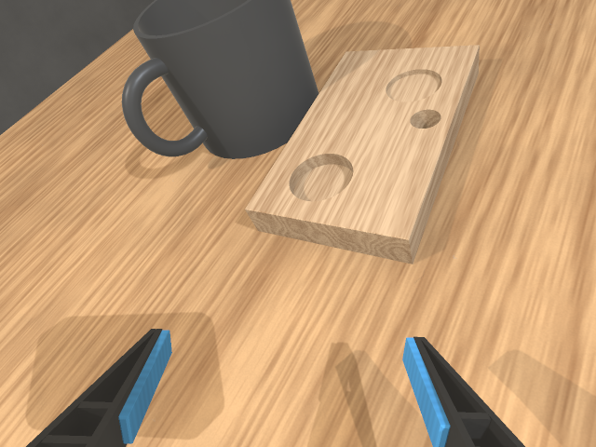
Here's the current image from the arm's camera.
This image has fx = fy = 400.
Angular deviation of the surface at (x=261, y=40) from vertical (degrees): 0 deg
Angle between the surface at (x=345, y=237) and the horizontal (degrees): 90 deg
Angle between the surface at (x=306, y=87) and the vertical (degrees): 0 deg
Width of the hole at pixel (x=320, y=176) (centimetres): 3 cm
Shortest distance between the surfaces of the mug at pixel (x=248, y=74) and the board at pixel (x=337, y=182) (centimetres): 1 cm
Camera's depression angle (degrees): 47 deg
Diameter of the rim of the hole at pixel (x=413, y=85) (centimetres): 3 cm
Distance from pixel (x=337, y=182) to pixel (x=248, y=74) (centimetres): 8 cm
